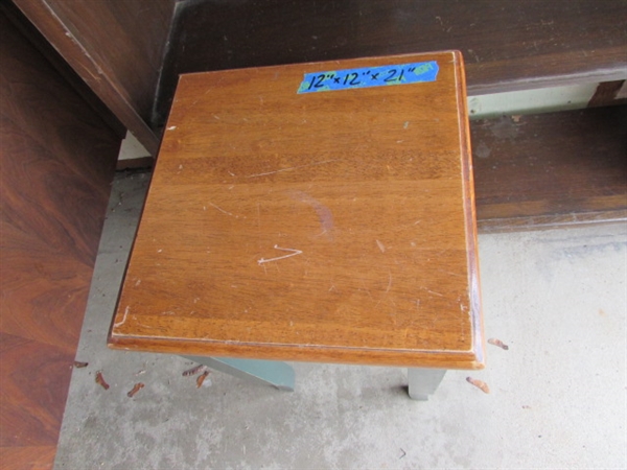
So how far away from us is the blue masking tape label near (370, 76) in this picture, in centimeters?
74.9
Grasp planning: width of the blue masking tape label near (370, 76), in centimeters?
2.0
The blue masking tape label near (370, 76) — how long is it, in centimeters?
15.0
